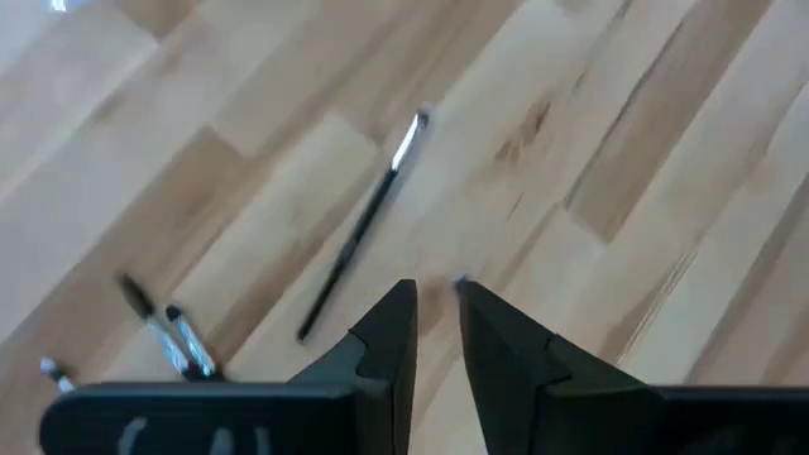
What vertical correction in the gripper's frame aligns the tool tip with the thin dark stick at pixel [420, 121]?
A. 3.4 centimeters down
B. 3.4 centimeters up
B
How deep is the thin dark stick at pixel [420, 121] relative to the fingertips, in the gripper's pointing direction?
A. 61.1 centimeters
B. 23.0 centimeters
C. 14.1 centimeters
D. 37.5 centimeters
C
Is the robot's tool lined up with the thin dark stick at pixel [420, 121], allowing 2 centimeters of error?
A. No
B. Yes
A
